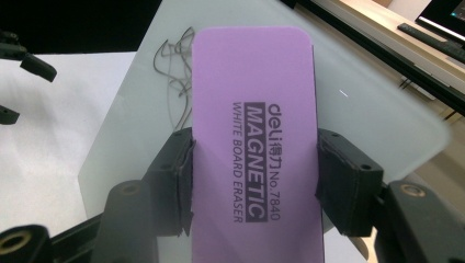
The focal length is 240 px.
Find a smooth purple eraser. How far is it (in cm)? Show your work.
Location: (257, 210)
Edge pixels: (196, 145), (316, 145)
Size in the image = 316 − 196 = 120 px
Actual size ≈ 4.4 cm
Depth = focal length × actual size ÷ size in the image = 240 × 4.4 ÷ 120 = 8.8 cm
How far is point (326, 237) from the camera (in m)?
0.357
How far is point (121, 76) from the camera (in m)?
0.468
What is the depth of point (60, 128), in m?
0.351
